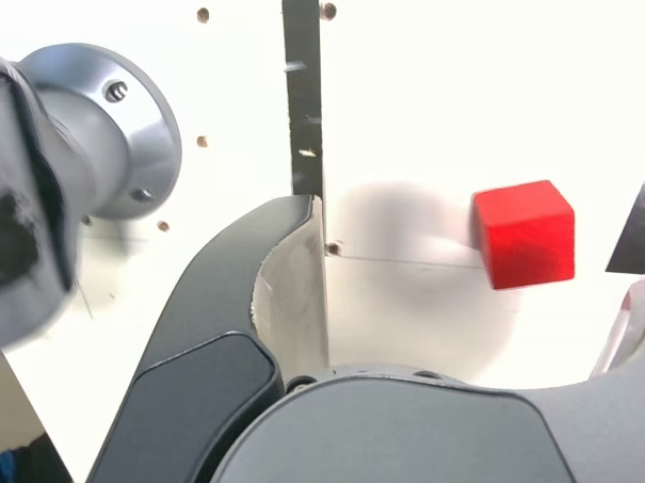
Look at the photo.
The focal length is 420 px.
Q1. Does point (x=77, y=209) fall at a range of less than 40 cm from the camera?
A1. yes

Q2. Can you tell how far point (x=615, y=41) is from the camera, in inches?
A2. 7.5 in

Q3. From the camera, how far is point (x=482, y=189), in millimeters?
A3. 234 mm

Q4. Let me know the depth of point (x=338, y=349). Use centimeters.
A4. 31.4 cm

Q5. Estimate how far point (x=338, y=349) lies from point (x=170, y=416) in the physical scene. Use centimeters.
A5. 25.9 cm

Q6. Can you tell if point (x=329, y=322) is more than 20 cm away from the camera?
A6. yes

